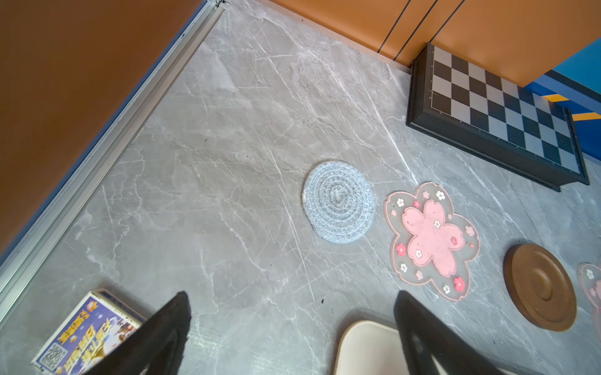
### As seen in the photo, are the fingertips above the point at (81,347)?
yes

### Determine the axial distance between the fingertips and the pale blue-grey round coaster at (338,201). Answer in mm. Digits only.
184

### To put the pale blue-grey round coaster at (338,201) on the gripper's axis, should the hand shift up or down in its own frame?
down

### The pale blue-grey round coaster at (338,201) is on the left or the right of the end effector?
right

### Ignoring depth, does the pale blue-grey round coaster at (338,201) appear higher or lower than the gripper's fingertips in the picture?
higher

